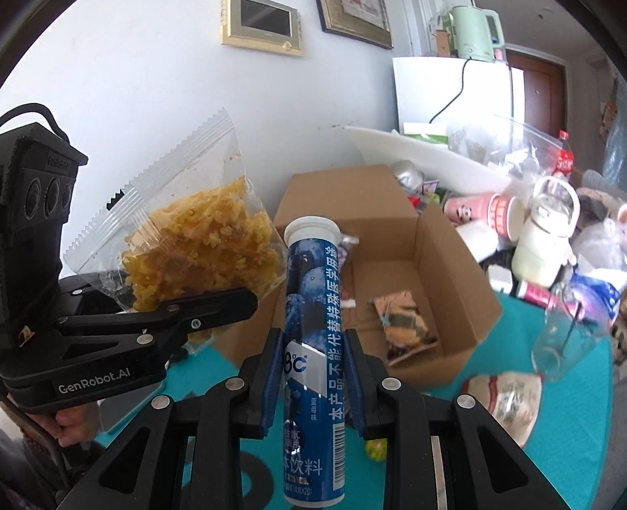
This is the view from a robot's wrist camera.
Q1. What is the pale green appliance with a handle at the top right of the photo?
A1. Kettle

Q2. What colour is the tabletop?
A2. The tabletop is turquoise.

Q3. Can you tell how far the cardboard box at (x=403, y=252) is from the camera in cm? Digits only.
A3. 40

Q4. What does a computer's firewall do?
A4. Blocks unwanted network traffic

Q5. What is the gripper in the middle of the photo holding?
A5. A blue tube with a white cap

